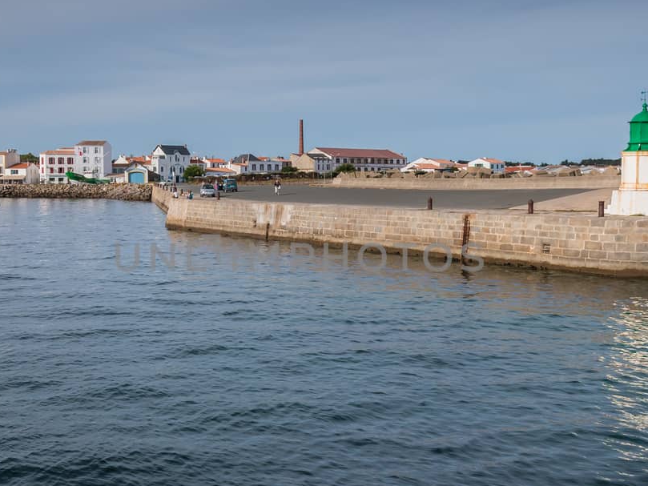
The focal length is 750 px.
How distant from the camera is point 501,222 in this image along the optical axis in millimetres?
25204

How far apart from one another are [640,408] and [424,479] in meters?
4.05

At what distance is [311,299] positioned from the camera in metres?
18.6

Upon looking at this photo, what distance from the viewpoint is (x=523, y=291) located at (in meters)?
19.9

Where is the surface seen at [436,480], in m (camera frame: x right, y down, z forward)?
(1.12, 2.38, 7.50)

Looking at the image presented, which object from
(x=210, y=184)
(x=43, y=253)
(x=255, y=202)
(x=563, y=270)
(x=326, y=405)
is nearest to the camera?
(x=326, y=405)

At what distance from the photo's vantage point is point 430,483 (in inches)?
292

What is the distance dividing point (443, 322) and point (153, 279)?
1001cm

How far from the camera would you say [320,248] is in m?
31.2

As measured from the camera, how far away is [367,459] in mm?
8085

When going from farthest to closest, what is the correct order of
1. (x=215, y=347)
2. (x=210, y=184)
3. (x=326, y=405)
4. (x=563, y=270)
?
(x=210, y=184)
(x=563, y=270)
(x=215, y=347)
(x=326, y=405)

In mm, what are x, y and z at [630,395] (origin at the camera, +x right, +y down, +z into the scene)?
(4300, 2141, 10679)

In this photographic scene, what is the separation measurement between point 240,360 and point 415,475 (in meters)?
5.26

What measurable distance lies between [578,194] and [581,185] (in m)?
7.31

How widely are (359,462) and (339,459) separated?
222 mm

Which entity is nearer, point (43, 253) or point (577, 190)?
point (43, 253)

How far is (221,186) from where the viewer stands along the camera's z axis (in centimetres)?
6261

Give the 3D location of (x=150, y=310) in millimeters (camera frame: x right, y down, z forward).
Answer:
(-3987, 1550, 17092)

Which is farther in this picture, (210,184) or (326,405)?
(210,184)

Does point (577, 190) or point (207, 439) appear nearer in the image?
point (207, 439)

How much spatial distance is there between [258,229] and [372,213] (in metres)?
7.87

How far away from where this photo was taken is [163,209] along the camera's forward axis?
6395 centimetres

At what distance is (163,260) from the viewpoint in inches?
1087
